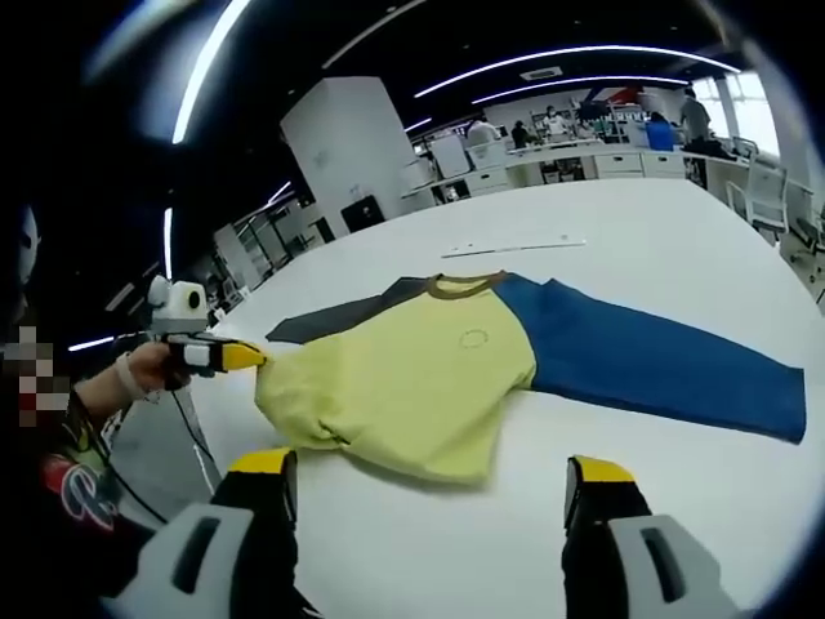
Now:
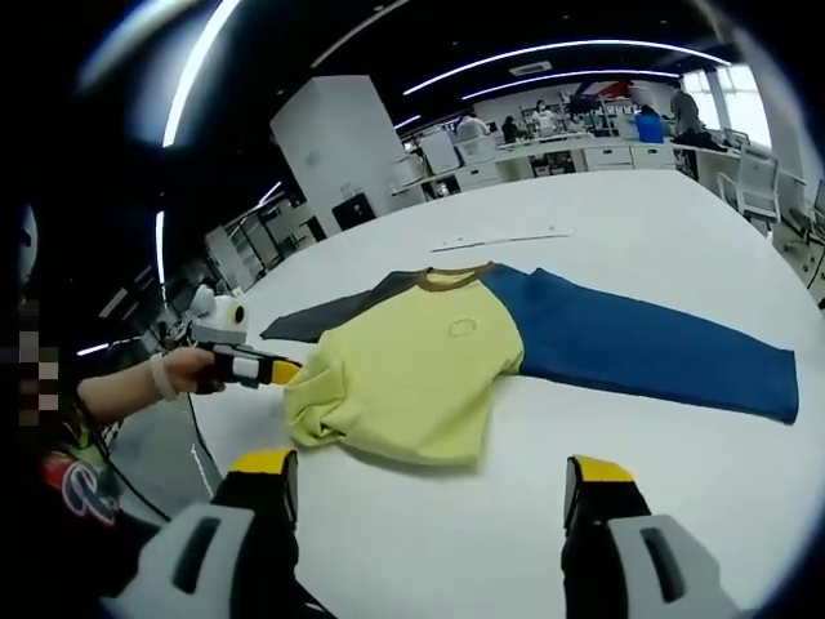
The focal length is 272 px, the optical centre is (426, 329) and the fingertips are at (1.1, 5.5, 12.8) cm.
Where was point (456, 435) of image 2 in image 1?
[464, 451]
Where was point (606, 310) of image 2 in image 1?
[620, 324]
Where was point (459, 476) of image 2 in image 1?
[467, 493]
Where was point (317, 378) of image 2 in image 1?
[321, 383]
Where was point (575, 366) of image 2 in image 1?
[588, 383]
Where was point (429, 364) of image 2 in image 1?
[438, 375]
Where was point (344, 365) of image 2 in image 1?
[350, 372]
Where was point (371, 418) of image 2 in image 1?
[377, 428]
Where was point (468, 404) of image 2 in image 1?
[478, 419]
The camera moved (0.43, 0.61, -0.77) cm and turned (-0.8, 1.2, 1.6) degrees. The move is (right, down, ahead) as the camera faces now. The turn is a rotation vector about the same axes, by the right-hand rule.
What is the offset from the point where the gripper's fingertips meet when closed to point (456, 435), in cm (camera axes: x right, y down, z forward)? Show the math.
Same point in image 1: (464, 451)
Lens distortion: too large to triangulate
Depth ≈ 19.0 cm
Right of the camera ≈ 2.2 cm
Down from the camera ≈ 7.9 cm
Offset = (right, down, depth) - fingertips = (2.2, 7.9, 19.0) - (1.1, 5.5, 12.8) = (1.1, 2.4, 6.2) cm
Between the fingers? no
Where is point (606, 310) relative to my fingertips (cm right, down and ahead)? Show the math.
Same point in image 1: (620, 324)
Lens distortion: too large to triangulate
Depth ≈ 24.1 cm
Right of the camera ≈ 18.9 cm
Down from the camera ≈ -2.0 cm
Offset = (right, down, depth) - fingertips = (18.9, -2.0, 24.1) - (1.1, 5.5, 12.8) = (17.8, -7.5, 11.3) cm
Between the fingers? no
